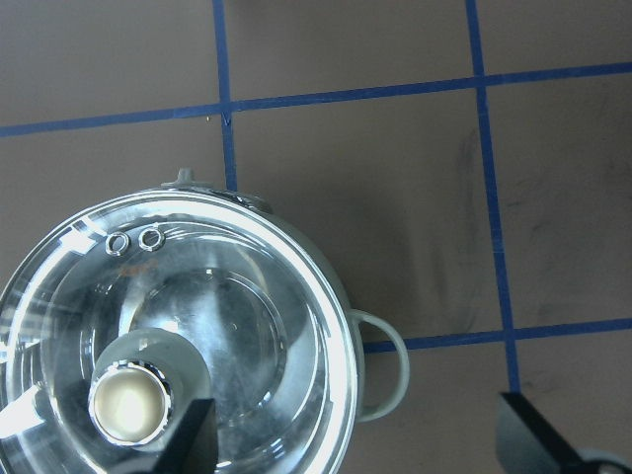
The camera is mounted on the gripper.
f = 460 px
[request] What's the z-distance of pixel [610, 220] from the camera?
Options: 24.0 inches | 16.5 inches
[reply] 16.5 inches
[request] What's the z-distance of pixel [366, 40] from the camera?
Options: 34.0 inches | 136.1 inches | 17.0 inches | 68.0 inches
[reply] 17.0 inches
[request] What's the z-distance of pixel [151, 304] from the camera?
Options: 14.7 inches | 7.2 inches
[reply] 14.7 inches
